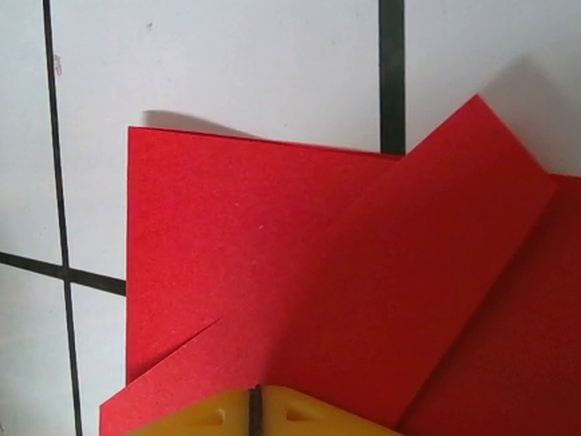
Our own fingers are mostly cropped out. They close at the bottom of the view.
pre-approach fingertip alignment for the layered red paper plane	Right 2.6 cm / up 3.5 cm.
